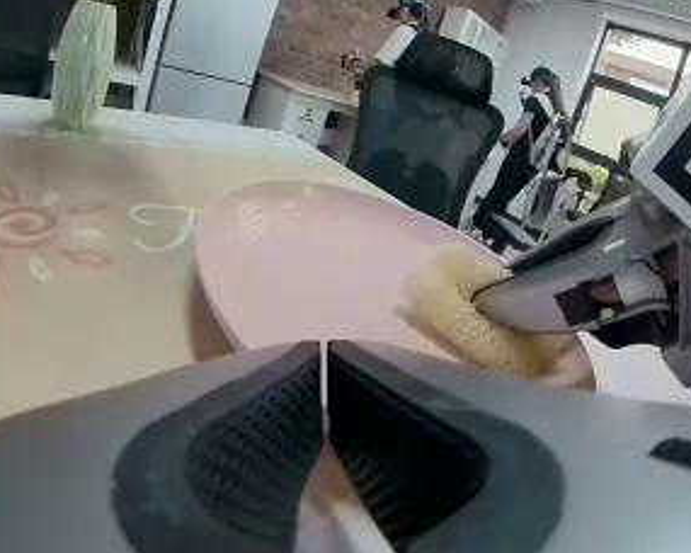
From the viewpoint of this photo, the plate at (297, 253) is 0.25 metres away.
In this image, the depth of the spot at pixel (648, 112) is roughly 2.96 metres.
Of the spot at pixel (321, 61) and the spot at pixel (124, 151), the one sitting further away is the spot at pixel (321, 61).
